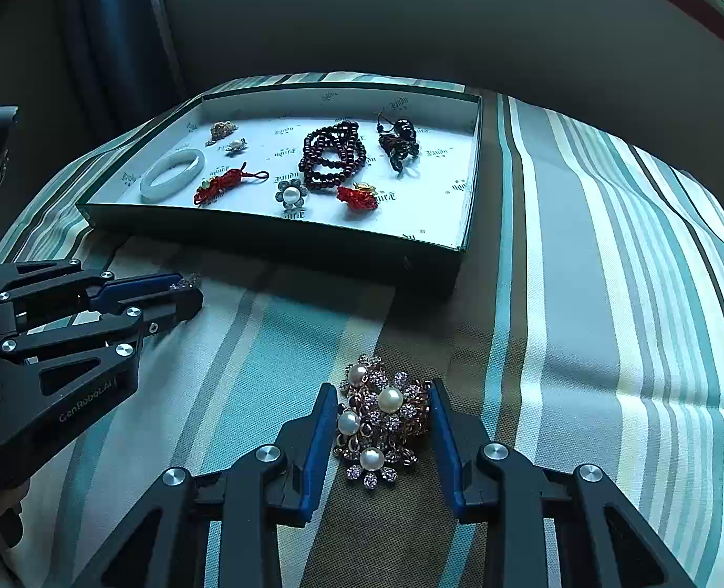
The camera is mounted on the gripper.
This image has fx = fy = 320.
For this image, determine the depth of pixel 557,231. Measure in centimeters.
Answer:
18.4 centimeters
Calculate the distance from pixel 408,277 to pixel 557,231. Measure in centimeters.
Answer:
11.8 centimeters
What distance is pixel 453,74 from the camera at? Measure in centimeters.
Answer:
56.8 centimeters
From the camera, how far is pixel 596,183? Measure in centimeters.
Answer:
22.4 centimeters
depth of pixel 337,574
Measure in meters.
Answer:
0.087 meters
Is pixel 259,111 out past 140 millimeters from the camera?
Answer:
Yes
